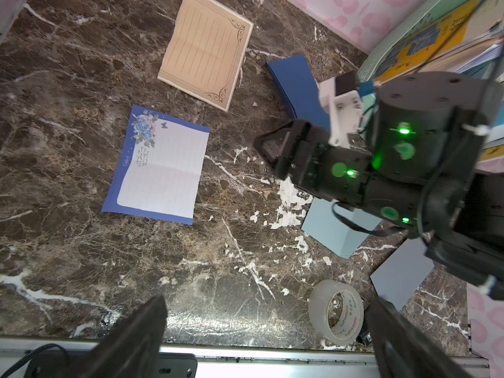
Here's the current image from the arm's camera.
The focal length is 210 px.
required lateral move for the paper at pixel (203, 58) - Left
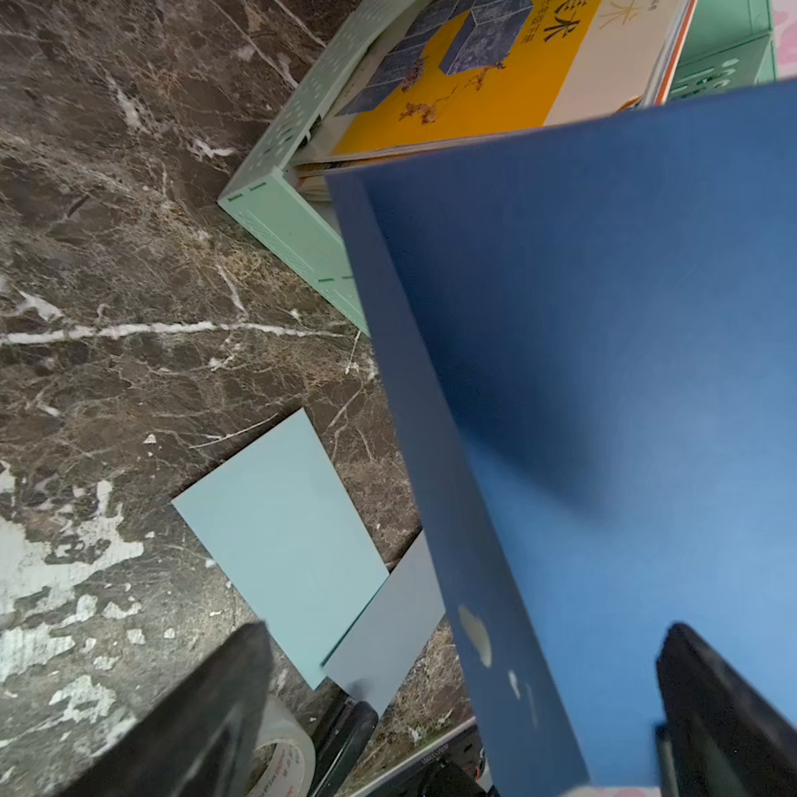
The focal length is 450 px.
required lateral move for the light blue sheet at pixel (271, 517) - Left
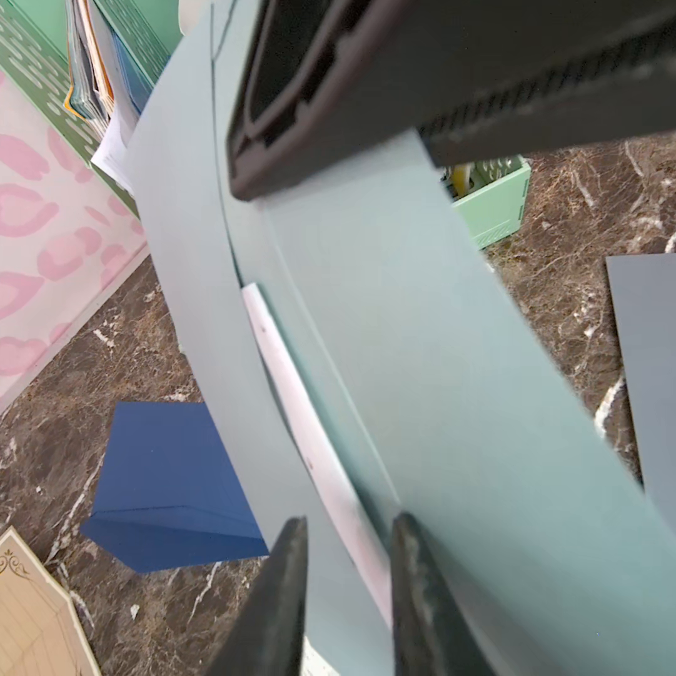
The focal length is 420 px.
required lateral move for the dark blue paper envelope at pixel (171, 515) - Left
